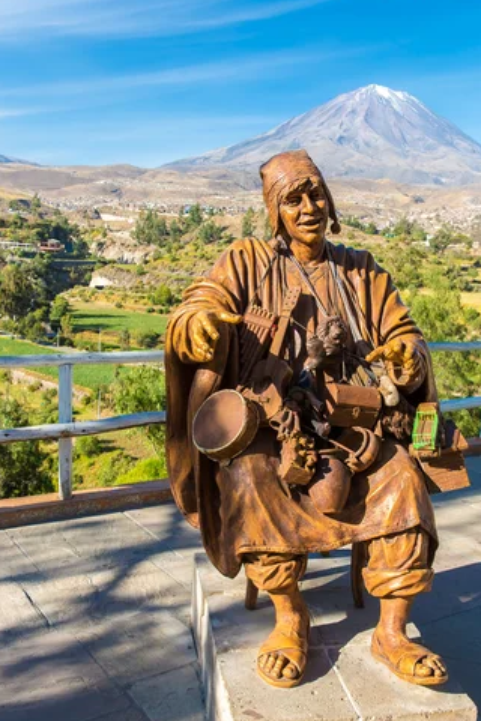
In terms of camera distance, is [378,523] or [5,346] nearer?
[378,523]

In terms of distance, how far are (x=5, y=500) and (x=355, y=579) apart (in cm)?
240

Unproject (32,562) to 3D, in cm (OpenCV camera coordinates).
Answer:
(-109, 106, 386)

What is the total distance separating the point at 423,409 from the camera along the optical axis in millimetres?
2675

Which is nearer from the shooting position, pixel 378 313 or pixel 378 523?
pixel 378 523

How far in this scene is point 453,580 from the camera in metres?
3.90

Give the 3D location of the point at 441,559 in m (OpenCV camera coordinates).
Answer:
(1.15, 1.14, 4.18)

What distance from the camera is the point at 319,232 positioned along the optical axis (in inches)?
114

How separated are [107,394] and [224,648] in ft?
170

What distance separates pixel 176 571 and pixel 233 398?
1706 millimetres

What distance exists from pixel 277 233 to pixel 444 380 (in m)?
21.4

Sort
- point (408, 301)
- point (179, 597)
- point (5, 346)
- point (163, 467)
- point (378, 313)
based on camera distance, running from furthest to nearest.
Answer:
point (5, 346), point (408, 301), point (163, 467), point (179, 597), point (378, 313)

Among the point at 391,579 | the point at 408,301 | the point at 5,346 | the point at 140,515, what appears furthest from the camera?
the point at 5,346

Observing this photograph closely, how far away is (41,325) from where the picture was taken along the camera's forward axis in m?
79.0

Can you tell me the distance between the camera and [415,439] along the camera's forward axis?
8.61ft

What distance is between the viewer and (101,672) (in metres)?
2.91

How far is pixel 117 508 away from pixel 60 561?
32.2 inches

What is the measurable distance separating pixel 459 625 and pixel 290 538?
140cm

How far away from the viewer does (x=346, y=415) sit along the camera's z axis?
2627mm

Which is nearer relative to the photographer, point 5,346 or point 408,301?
point 408,301

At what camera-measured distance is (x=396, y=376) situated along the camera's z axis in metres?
2.71

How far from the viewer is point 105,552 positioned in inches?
159

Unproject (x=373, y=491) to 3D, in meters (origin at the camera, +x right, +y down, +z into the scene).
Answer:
(0.47, 0.46, 2.57)
